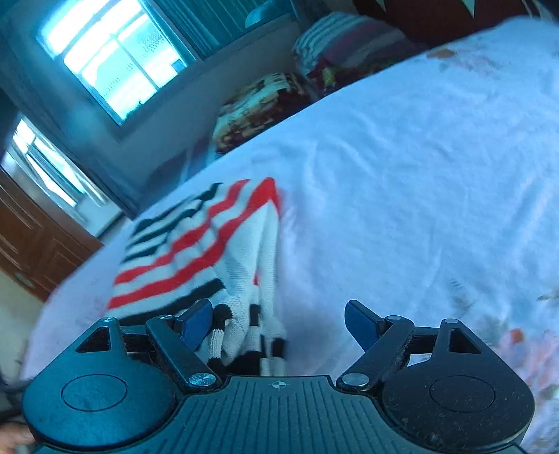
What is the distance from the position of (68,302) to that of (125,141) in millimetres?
1537

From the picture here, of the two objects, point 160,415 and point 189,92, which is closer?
point 160,415

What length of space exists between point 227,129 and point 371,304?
3.746ft

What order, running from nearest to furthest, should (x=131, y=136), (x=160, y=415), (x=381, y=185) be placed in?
(x=160, y=415)
(x=381, y=185)
(x=131, y=136)

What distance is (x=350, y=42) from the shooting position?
871mm

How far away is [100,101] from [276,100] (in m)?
1.43

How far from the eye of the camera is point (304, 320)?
0.553ft

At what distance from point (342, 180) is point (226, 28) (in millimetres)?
1760

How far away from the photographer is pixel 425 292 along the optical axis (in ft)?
0.45

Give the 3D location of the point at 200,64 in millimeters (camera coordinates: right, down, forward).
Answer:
(-525, -1152, 1359)

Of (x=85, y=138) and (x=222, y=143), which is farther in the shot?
(x=85, y=138)

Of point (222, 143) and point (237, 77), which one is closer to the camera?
point (222, 143)

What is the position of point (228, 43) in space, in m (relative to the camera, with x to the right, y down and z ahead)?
(-0.350, -1.323, 1.345)

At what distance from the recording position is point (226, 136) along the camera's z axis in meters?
1.12

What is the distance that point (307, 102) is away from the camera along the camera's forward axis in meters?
1.03

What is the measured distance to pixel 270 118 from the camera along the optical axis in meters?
1.07

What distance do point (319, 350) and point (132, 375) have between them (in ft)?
0.40

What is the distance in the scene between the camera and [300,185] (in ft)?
0.85

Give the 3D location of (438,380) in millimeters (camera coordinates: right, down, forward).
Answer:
(41, 36, 51)

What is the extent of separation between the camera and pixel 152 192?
4.902 ft

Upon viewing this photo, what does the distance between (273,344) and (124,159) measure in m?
2.00

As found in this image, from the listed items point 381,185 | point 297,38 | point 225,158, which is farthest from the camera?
point 297,38

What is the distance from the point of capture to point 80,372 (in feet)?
0.15
